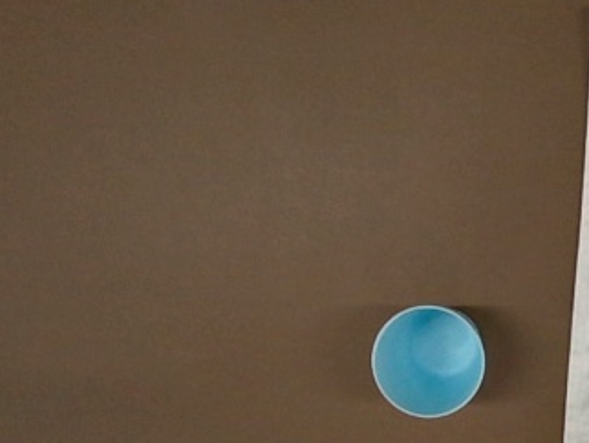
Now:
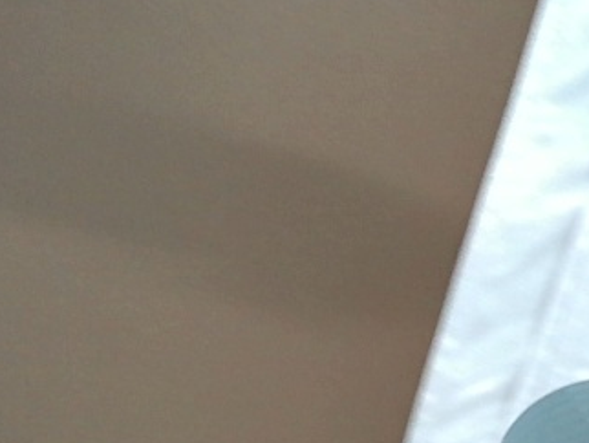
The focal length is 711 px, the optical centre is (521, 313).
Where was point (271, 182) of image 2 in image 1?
[462, 292]
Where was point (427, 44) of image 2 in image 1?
[531, 201]
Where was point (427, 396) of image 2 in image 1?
[570, 398]
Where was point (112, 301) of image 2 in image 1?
[377, 387]
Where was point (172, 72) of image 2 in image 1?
[404, 247]
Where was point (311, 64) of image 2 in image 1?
[475, 225]
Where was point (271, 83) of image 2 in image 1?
[455, 240]
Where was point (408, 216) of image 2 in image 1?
[539, 292]
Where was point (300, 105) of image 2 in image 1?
[472, 247]
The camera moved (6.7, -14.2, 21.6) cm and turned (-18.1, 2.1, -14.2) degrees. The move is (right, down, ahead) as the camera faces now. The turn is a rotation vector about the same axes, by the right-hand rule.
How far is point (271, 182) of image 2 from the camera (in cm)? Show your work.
In image 1: (462, 292)
Lens distortion: small
With the camera's turn undone = (462, 292) rotated by (18.1, -2.1, 14.2) degrees = (468, 40)
Parallax in x = 468 − 271 = 197 px
Pixels from centre = 468 − 521 = -53 px
Depth = (focal length × move right − pixels from centre × move ahead) / parallax = (711 × 6.7 − (-53) × 21.6) / 197 = (4763.7 − (-1144.8)) / 197 = 5908.5 / 197 = 30.0 cm
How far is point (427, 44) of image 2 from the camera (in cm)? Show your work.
In image 1: (531, 201)
Lens distortion: small
With the camera's turn undone = (531, 201) rotated by (18.1, -2.1, 14.2) degrees = (565, -44)
Parallax in x = 565 − 427 = 138 px
Pixels from centre = 565 − 521 = 44 px
Depth = (focal length × move right − pixels from centre × move ahead) / parallax = (711 × 6.7 − 44 × 21.6) / 138 = (4763.7 − 950.4) / 138 = 3813.3 / 138 = 27.6 cm
